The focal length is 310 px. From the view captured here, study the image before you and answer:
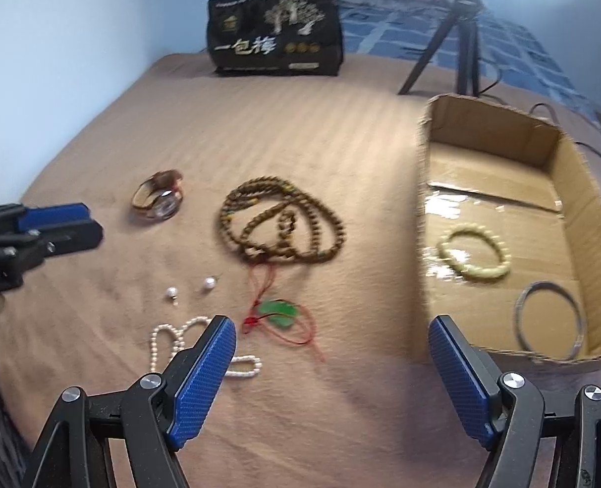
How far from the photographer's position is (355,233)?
25.5 cm

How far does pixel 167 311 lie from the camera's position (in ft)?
0.763

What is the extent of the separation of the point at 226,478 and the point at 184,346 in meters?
0.104

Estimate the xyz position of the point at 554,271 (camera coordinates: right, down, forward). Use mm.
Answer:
(219, 26, 197)

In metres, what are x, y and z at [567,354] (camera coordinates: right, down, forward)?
(0.199, 0.087, 0.153)

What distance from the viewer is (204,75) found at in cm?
51.2

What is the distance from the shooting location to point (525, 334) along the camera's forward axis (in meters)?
0.172

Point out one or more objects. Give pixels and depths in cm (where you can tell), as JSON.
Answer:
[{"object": "cream bead bracelet", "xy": [475, 253]}, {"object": "cardboard box", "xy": [591, 201], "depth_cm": 18.1}, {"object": "grey bangle", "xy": [549, 318]}, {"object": "bead necklace", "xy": [284, 221]}, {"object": "green pendant", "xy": [282, 308], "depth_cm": 22.3}]

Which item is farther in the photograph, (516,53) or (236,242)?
(516,53)

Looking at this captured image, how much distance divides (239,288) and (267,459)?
0.131m

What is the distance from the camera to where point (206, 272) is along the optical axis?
0.250 meters

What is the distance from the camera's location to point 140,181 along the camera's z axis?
1.109ft

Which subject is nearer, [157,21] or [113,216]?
[113,216]

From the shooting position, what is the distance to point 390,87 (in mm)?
409

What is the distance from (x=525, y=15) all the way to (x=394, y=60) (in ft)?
4.071

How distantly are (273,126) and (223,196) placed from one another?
0.129 m

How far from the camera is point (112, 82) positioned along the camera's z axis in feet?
1.667

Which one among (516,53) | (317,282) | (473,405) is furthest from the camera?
(516,53)
